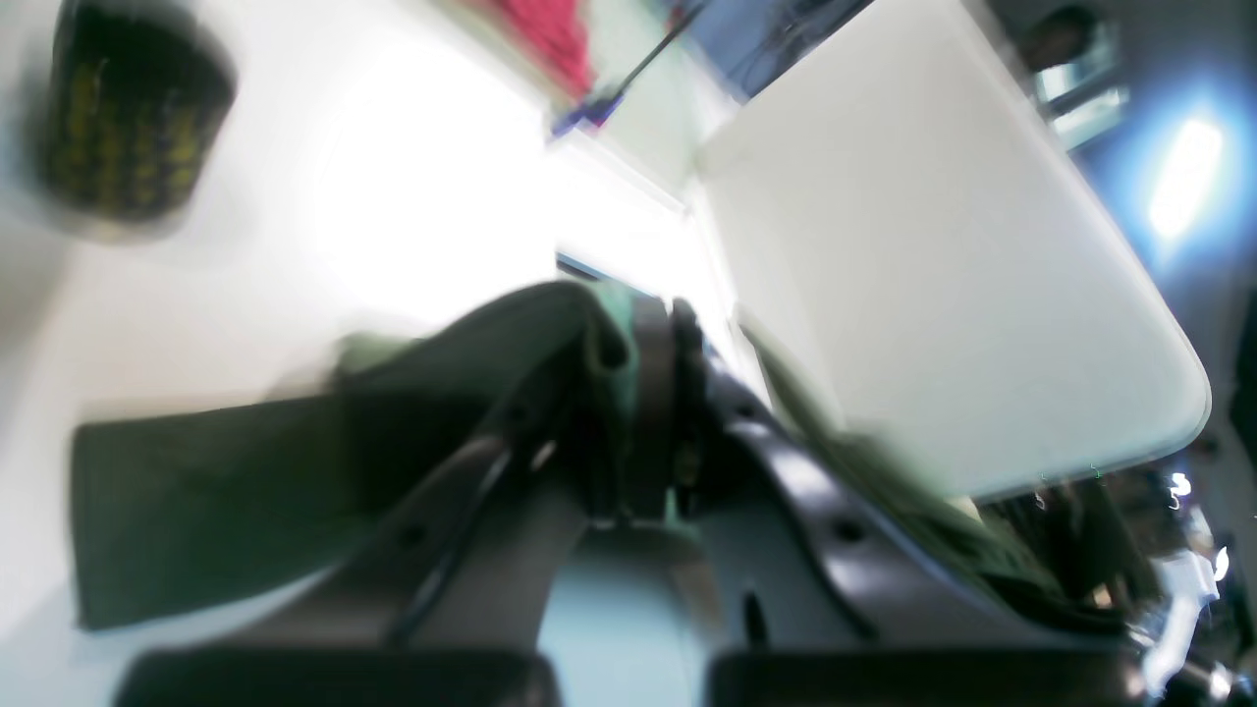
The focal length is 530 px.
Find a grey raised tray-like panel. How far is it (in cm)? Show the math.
Position in the image: (933, 244)
Edges: (802, 60), (1056, 480)
Apparent size = √((1056 - 802)² + (480 - 60)²) = 491 px
True size ≈ 71.6 cm
Distance from the camera = focal length · true size / apparent size = 530 · 71.6 / 491 = 77.3 cm
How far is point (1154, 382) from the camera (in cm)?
57.3
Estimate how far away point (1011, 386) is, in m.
0.651
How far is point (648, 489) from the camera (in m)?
0.102
